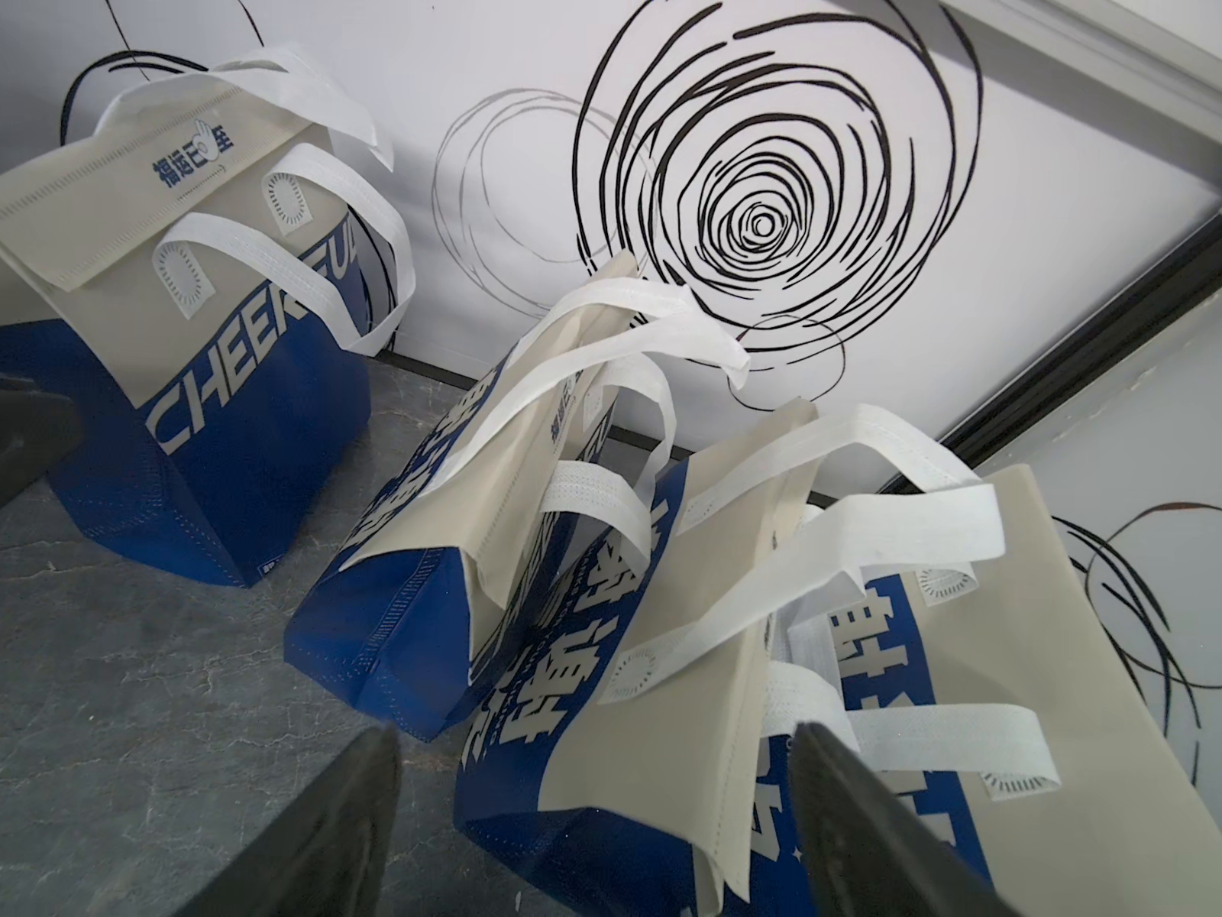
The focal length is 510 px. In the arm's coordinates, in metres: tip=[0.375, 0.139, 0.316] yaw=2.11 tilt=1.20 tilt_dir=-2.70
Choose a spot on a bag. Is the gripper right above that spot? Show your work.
Bag: pixel (150, 265)
Going straight down, the gripper lands at: (473, 886)
Error right in the picture ≈ -0.186 m
Error up in the picture ≈ 0.178 m
Picture right, in the arm's axes = (cos(yaw), sin(yaw)) = (cos(2.11), sin(2.11)) = (-0.513, 0.858)
Picture up, in the arm's axes = (-sin(yaw), cos(yaw)) = (-0.858, -0.513)
Move = error right * picture right + error up * picture up = -0.186 * (-0.513, 0.858) + 0.178 * (-0.858, -0.513) = (-0.057, -0.251) m
Goal = tip + move = (0.375, 0.139) + (-0.057, -0.251) = (0.318, -0.112) m
Distance to move = sqrt((-0.057)^2 + (-0.251)^2) = 0.257 m
Lined up (within 0.02 m)? 0.257 >= 0.02, so no
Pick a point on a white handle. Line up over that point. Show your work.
White handle: pixel (308, 160)
Going straight down, the gripper lands at: (473, 886)
Error right in the picture ≈ -0.158 m
Error up in the picture ≈ 0.282 m
Picture right, in the arm's axes = (cos(yaw), sin(yaw)) = (cos(2.11), sin(2.11)) = (-0.513, 0.858)
Picture up, in the arm's axes = (-sin(yaw), cos(yaw)) = (-0.858, -0.513)
Move = error right * picture right + error up * picture up = -0.158 * (-0.513, 0.858) + 0.282 * (-0.858, -0.513) = (-0.161, -0.280) m
Goal = tip + move = (0.375, 0.139) + (-0.161, -0.280) = (0.214, -0.141) m
Distance to move = sqrt((-0.161)^2 + (-0.280)^2) = 0.323 m
Already lined up (within 0.02 m)? 0.323 >= 0.02, so no
